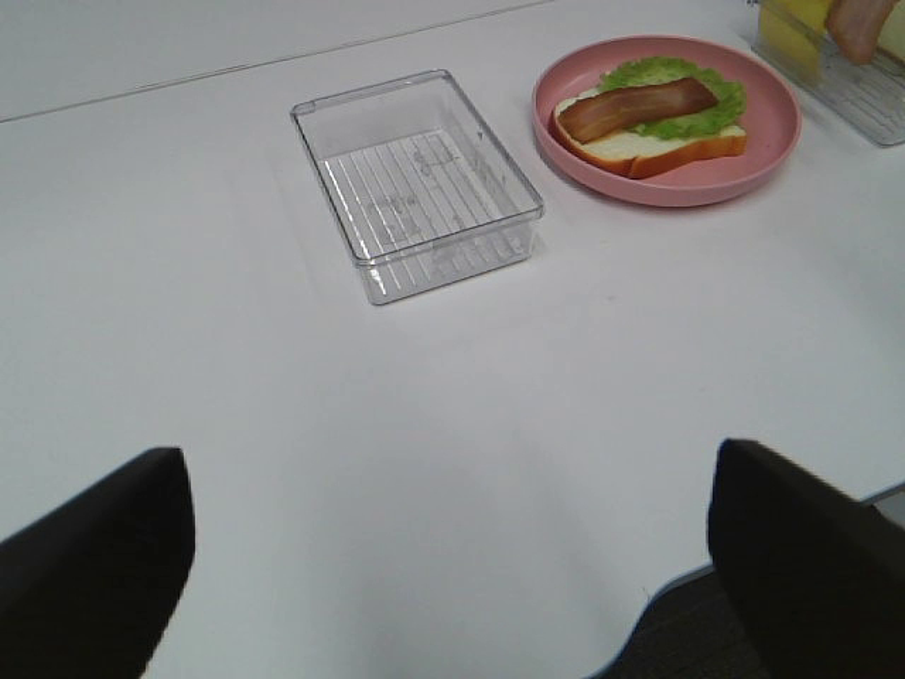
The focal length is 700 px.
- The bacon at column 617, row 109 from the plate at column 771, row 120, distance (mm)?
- 128mm
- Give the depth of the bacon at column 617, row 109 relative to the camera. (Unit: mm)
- The bacon at column 617, row 109 sits about 555mm away.
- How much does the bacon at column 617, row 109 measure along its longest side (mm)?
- That's around 125mm.
